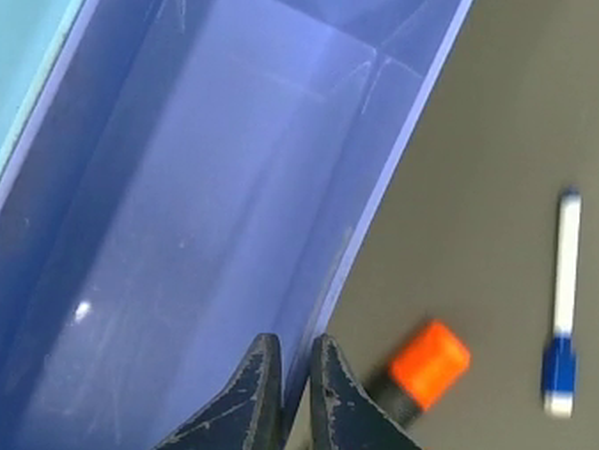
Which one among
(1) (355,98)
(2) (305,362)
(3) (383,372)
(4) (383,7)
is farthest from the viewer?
(3) (383,372)

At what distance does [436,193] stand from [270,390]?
25.4 cm

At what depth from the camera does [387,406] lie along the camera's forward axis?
32.1cm

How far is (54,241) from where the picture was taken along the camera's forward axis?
0.199 metres

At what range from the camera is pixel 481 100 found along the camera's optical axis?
1.165 feet

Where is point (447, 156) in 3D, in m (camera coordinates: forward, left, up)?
(0.350, -0.075, 0.034)

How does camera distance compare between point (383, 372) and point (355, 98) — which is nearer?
point (355, 98)

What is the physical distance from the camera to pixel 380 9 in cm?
19.1

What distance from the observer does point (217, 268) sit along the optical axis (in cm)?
20.6

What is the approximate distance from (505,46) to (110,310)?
0.254m

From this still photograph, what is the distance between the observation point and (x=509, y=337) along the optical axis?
34.7cm

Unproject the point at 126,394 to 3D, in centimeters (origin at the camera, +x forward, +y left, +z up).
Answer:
(20.2, 5.0, -5.0)

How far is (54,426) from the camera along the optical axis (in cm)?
19.9

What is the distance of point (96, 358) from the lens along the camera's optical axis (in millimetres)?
200

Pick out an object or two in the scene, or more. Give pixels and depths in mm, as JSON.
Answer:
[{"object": "purple bin", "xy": [192, 195], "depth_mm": 207}, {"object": "orange-cap highlighter", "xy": [429, 364], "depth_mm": 325}, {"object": "blue-cap pen", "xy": [562, 303], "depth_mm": 346}]

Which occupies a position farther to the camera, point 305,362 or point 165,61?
point 165,61

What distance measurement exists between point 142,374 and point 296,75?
0.100 metres

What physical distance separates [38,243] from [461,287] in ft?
0.732
